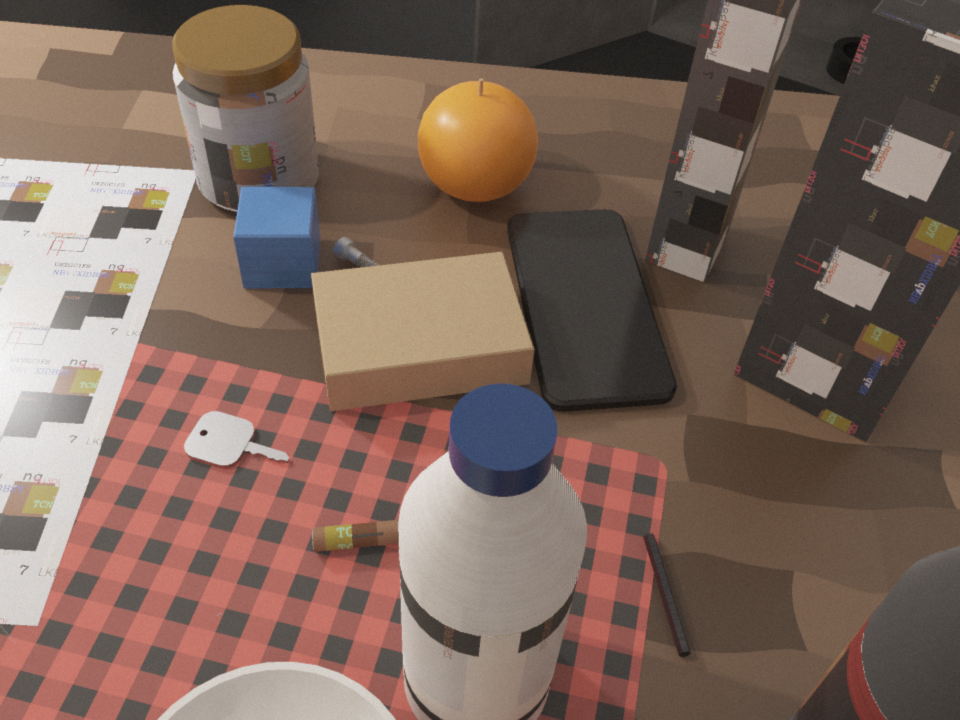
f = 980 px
Q: Estimate the distance that separates the block at (277, 237) and the jar at (245, 102).
a) 7 centimeters
b) 5 centimeters
A: a
Q: The jar at (245, 102) is further than the bottle at (488, 562) by how much?
a) 49 centimeters
b) 23 centimeters
c) 34 centimeters
d) 16 centimeters
A: b
Q: Of the block at (277, 237) and the spot at pixel (460, 423), which sits deeper in the scene?
a) the block at (277, 237)
b) the spot at pixel (460, 423)
A: a
Q: Need to know if the spot at pixel (504, 435) is further from the camera than the battery at (355, 535).
a) No
b) Yes
A: a
